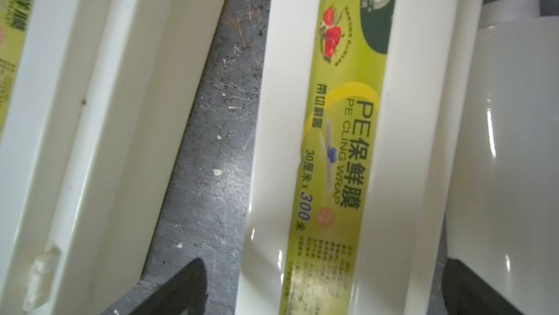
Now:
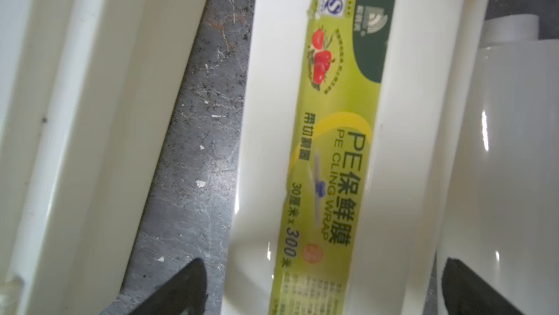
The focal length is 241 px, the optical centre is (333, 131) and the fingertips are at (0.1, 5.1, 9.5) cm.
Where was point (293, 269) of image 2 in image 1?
[307, 233]
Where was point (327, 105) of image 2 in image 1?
[337, 76]
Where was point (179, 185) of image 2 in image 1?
[198, 174]
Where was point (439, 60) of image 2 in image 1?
[440, 32]
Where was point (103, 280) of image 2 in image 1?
[125, 265]
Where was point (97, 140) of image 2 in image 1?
[127, 124]
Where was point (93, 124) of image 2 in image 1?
[124, 108]
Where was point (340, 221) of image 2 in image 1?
[351, 185]
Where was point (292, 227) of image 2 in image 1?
[306, 192]
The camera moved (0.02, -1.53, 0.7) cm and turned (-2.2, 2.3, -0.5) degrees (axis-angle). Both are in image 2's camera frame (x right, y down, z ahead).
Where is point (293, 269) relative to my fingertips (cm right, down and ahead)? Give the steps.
Same point in image 1: (307, 233)
Lens distortion: small
Without the rotation = (307, 233) rotated by (2.2, -2.3, 0.5) degrees = (297, 222)
Shift in y = 222 - 269 = -47 px
Pixels from centre = 222 - 131 = 91 px
Depth = (focal length · move down - pixels from centre · move ahead) / shift = (241 · (-1.53) - 91 · 0.7) / (-47) = (-368.73 - 63.7) / (-47) = -432.43 / (-47) = 9.2 cm
Right of the camera ≈ -1.5 cm
Down from the camera ≈ 4.9 cm
Offset = (right, down, depth) - fingertips = (-1.5, 4.9, 9.2) - (0.1, 5.1, 9.5) = (-1.6, -0.2, -0.3) cm
Would closing now pinch that exact spot? yes
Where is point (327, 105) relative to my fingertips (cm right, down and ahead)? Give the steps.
Same point in image 1: (337, 76)
Lens distortion: small
Without the rotation = (337, 76) rotated by (2.2, -2.3, 0.5) degrees = (328, 66)
Shift in y = 66 - 105 = -39 px
Pixels from centre = 66 - 131 = -65 px
Depth = (focal length · move down - pixels from centre · move ahead) / shift = (241 · (-1.53) - (-65) · 0.7) / (-39) = (-368.73 - (-45.5)) / (-39) = -323.23 / (-39) = 8.3 cm
Right of the camera = (x - centre x) · depth / focal length = (327 - 333) · 8.3 / 241 = -0.2 cm
Down from the camera = (y - centre y) · depth / focal length = (105 - 131) · 8.3 / 241 = -0.9 cm
Offset = (right, down, depth) - fingertips = (-0.2, -0.9, 8.3) - (0.1, 5.1, 9.5) = (-0.3, -6.0, -1.2) cm
Would closing now pinch that exact spot? no
